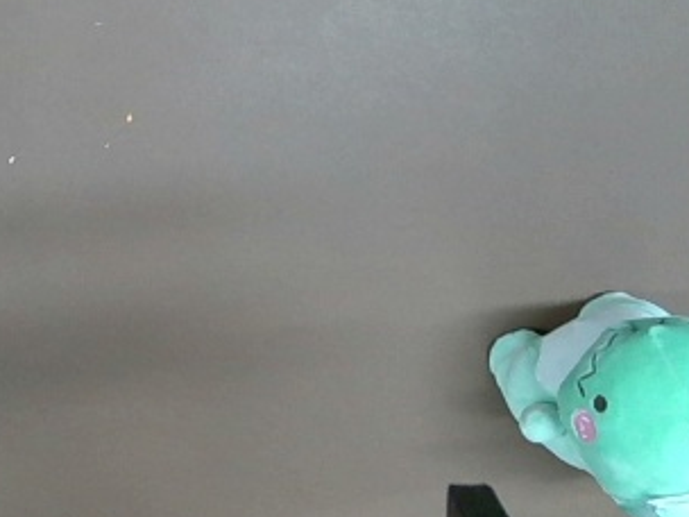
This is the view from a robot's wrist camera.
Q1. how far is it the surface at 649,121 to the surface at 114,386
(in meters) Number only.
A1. 0.390

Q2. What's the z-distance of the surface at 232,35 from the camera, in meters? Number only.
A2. 0.545

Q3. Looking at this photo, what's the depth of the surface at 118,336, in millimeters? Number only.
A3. 578

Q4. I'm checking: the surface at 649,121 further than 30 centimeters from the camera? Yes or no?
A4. Yes.

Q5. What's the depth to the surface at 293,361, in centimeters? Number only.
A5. 59.3

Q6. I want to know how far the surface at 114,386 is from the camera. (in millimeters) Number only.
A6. 585

